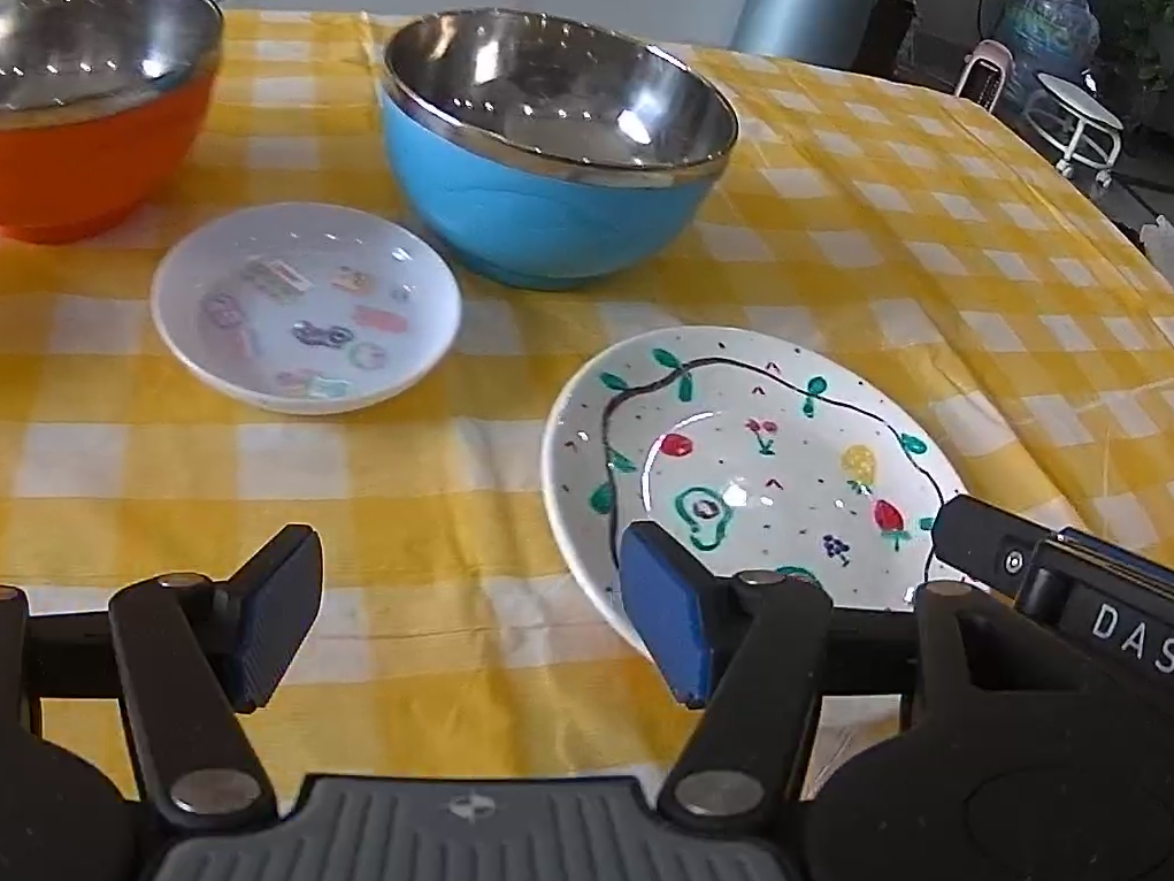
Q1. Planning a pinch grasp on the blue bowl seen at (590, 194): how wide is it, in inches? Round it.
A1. 4 inches

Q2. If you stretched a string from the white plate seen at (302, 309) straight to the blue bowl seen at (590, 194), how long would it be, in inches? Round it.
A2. 4 inches

